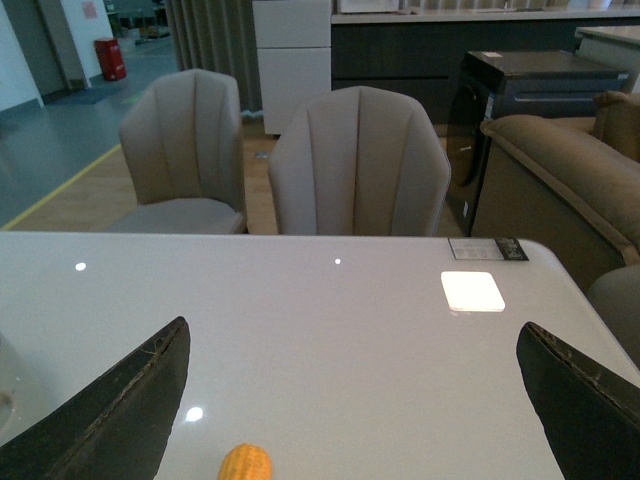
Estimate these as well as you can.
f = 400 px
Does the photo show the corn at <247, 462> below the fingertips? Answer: yes
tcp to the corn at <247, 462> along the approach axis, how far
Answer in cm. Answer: 14.4
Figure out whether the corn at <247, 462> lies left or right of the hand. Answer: left
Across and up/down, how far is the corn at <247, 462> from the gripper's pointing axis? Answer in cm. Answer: left 7.7, down 29.6
